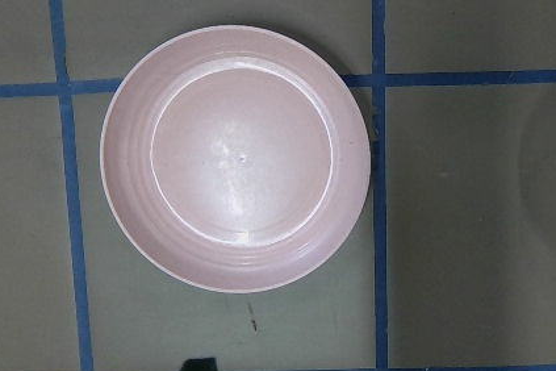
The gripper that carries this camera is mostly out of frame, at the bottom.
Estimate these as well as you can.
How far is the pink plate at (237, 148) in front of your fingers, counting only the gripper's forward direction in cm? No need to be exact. 32
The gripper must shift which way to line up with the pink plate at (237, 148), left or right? left
